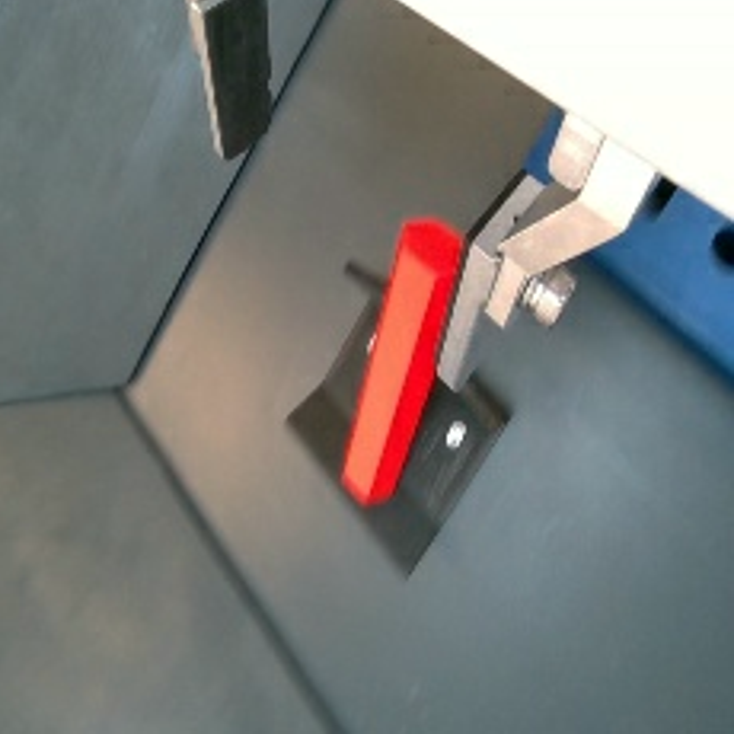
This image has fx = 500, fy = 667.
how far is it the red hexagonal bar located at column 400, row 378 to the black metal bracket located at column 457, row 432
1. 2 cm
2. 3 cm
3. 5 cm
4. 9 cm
4
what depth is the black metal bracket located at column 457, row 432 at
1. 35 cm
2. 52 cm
1
